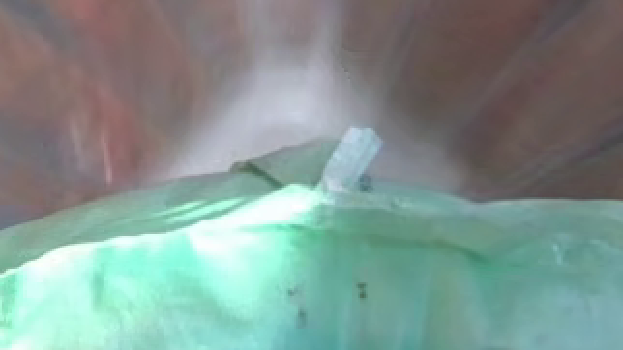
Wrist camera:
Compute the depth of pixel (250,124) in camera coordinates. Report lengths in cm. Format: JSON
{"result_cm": 28.5}
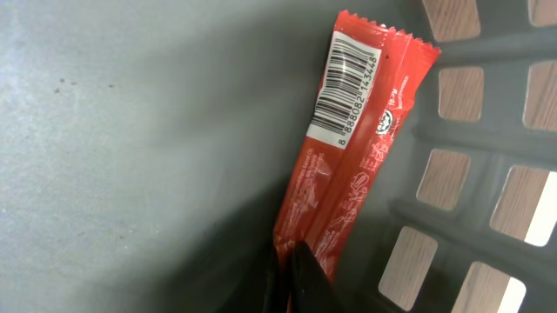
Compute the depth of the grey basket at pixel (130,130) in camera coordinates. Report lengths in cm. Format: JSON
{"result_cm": 7.0}
